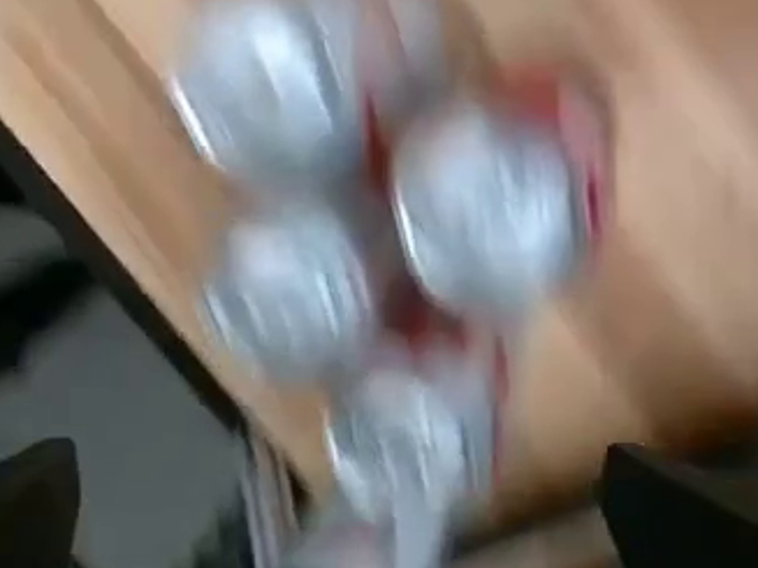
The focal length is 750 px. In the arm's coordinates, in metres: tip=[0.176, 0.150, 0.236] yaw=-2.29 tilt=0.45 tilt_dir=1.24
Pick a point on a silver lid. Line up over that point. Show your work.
Silver lid: pixel (483, 175)
Where the gripper would land: (510, 199)
Error right in the image ≈ -0.008 m
Error up in the image ≈ 0.006 m
Image right, in the arm's axes = (cos(yaw), sin(yaw)) = (cos(-2.29), sin(-2.29)) = (-0.659, -0.752)
Image up, in the arm's axes = (-sin(yaw), cos(yaw)) = (0.752, -0.659)
Move = error right · image right + error up · image up = -0.008 · (-0.659, -0.752) + 0.006 · (0.752, -0.659) = (0.010, 0.002) m
New position = tip + move = (0.176, 0.150) + (0.010, 0.002) = (0.186, 0.152) m
Distance to move = √(0.010² + 0.002²) = 0.010 m
Lined up to begin with (within 0.02 m)? 0.010 < 0.02, so yes
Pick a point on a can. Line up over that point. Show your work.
Can: pixel (297, 286)
Where the gripper would land: (510, 199)
Error right in the image ≈ -0.063 m
Error up in the image ≈ -0.038 m
Image right, in the arm's axes = (cos(yaw), sin(yaw)) = (cos(-2.29), sin(-2.29)) = (-0.659, -0.752)
Image up, in the arm's axes = (-sin(yaw), cos(yaw)) = (0.752, -0.659)
Move = error right · image right + error up · image up = -0.063 · (-0.659, -0.752) + (-0.038) · (0.752, -0.659) = (0.013, 0.072) m
New position = tip + move = (0.176, 0.150) + (0.013, 0.072) = (0.189, 0.222) m
Distance to move = √(0.013² + 0.072²) = 0.073 m
Lined up to begin with (within 0.02 m)? 0.073 ≥ 0.02, so no
